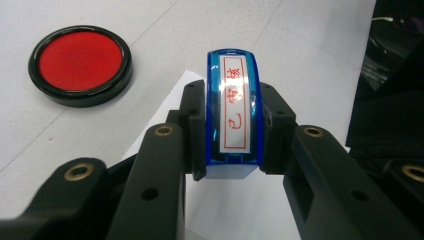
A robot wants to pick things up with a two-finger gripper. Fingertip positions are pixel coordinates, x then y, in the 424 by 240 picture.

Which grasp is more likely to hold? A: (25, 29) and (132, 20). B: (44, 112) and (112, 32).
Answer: B

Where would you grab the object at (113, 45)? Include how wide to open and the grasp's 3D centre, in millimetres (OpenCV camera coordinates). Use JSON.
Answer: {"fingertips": [[21, 92], [140, 49]], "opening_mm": 90, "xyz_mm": [-97, -40, 168]}

